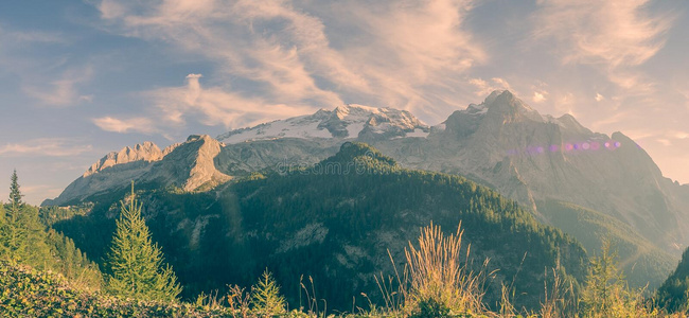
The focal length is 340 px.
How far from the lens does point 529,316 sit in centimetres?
961

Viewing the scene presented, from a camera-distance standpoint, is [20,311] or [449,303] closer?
[449,303]

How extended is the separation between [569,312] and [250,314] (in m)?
9.67

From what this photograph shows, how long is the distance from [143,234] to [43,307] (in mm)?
17411

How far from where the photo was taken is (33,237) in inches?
2446

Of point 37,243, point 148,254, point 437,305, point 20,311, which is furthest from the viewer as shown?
point 37,243

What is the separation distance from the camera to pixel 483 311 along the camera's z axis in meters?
10.8

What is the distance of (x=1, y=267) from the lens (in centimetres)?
1392

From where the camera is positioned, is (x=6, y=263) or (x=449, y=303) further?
(x=6, y=263)

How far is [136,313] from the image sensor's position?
11.6 m

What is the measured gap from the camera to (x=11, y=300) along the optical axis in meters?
12.2

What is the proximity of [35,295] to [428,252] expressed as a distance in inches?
556

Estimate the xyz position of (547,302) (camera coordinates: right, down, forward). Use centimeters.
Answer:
(613, 434, 1040)

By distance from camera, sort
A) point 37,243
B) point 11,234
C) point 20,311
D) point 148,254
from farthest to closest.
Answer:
point 37,243
point 11,234
point 148,254
point 20,311

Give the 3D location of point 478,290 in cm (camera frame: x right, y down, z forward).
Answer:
(417, 411, 1072)

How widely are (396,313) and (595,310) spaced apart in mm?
6741

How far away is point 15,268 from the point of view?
1403 cm

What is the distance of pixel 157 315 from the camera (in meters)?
11.6

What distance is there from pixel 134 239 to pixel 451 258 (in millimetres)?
27048

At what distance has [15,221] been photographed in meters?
51.3

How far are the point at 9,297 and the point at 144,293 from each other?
2008 cm

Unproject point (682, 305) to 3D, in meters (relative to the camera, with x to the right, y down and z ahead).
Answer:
(11.61, 5.05, 11.84)

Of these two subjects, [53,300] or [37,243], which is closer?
[53,300]
